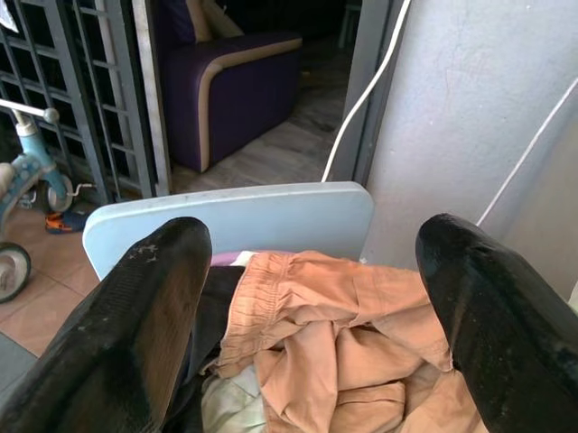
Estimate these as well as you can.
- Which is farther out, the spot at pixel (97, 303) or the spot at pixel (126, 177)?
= spot at pixel (126, 177)
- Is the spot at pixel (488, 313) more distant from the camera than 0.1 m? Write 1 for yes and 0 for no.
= 0
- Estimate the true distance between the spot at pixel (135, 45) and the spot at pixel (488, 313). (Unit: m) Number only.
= 1.244
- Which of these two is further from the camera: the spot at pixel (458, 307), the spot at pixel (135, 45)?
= spot at pixel (135, 45)
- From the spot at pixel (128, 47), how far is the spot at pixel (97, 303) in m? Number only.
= 1.116
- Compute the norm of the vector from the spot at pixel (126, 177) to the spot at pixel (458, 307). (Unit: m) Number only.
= 1.343
